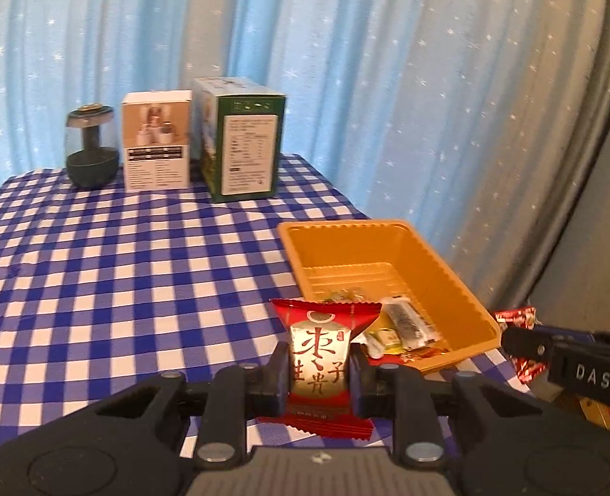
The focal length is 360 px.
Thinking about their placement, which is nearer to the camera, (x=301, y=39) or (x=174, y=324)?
(x=174, y=324)

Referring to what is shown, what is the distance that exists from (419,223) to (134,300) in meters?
0.951

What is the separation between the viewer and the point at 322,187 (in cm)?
75.6

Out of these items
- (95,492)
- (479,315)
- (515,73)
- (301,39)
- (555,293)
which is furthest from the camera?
(555,293)

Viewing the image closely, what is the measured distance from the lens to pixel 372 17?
0.781 m

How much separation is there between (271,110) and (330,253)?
27.3 centimetres

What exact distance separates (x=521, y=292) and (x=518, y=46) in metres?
0.913

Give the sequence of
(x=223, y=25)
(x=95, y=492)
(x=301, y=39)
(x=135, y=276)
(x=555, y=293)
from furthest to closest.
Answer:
(x=555, y=293)
(x=301, y=39)
(x=223, y=25)
(x=135, y=276)
(x=95, y=492)

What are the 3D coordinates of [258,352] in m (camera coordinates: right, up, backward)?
(-0.052, -0.115, -0.382)

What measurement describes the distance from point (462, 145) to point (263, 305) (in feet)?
2.880

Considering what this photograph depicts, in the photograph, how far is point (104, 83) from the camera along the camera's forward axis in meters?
0.762

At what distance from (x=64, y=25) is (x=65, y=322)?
0.829 m

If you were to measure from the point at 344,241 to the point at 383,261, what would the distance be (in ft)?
0.262

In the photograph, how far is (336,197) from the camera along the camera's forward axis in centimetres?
72.6

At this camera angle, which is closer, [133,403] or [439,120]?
[133,403]

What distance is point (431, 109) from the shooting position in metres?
0.904

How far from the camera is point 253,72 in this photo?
0.855 m

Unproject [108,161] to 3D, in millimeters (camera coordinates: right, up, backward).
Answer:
(-400, 179, -631)

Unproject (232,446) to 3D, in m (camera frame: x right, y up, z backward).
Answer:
(-0.015, -0.038, -0.061)

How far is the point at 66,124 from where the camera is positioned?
567 millimetres

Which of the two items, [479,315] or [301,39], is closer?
[479,315]

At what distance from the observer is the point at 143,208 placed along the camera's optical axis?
597 millimetres

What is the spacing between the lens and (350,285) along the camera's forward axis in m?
0.502
